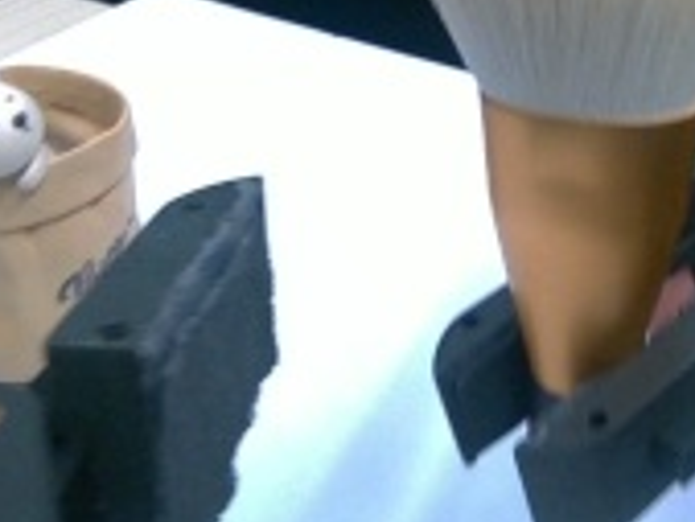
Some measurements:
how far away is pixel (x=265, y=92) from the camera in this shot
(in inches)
18.8 in
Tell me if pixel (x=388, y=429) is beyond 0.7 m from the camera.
No
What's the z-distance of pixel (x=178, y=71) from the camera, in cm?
48.9 cm
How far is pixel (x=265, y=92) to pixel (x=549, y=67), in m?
0.390 m
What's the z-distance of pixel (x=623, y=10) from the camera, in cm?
9.1 cm
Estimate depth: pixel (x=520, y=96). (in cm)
10.3 cm
